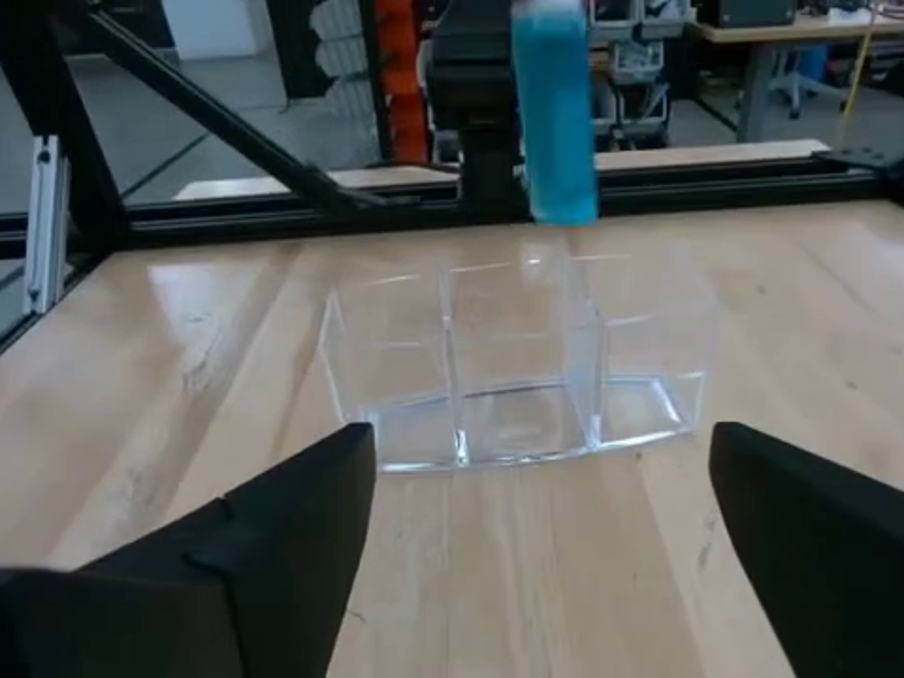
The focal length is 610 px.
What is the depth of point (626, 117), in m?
2.015
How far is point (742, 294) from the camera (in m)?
0.432
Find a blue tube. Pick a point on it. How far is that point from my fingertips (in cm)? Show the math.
Where the fingertips would meet: pixel (542, 447), depth ~ 10.9 cm
Blue tube: pixel (541, 91), depth ~ 20.1 cm
Forward = object depth - fingertip depth = 20.1 - 10.9 = 9.2 cm
Right of the fingertips ~ 0.9 cm
Down from the fingertips ~ -10.1 cm
Straight-line distance = sqrt(forward**2 + right**2 + down**2) = sqrt(9.2**2 + 0.9**2 + (-10.1)**2) = 13.7 cm
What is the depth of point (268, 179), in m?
0.687
